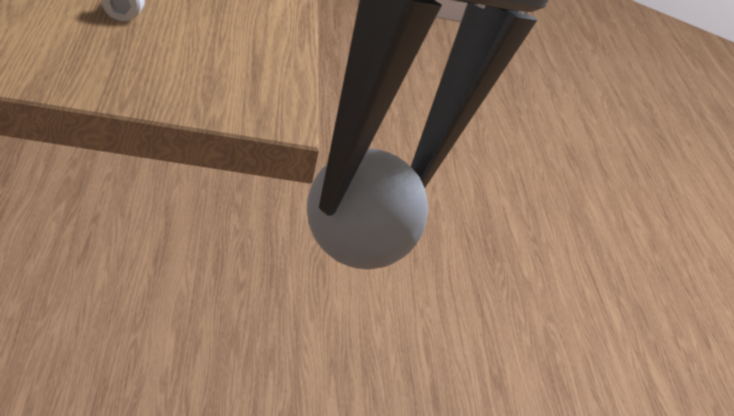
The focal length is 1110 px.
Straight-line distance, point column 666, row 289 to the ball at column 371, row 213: 1741 mm.
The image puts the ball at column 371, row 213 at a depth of 493 mm.
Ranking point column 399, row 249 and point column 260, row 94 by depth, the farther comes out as point column 260, row 94.
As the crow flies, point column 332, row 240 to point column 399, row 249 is 31 mm.
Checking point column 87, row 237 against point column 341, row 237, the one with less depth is point column 341, row 237.
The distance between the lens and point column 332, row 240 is 502 mm.
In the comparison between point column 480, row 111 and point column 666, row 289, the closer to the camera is point column 666, row 289.
